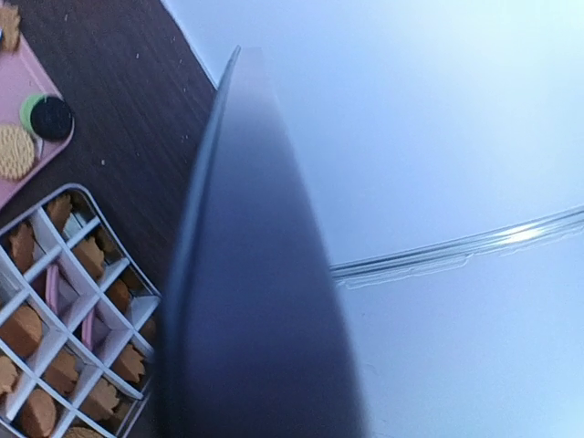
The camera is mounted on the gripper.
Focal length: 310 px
What is the depth value of the spot at x=191, y=88?
Answer: Approximately 45.4 cm
What is the distance between the camera and the spot at x=548, y=364?
Answer: Approximately 38.0 cm
What's the extra depth of the spot at x=391, y=160 beyond the spot at x=100, y=421?
Answer: Approximately 38.9 cm
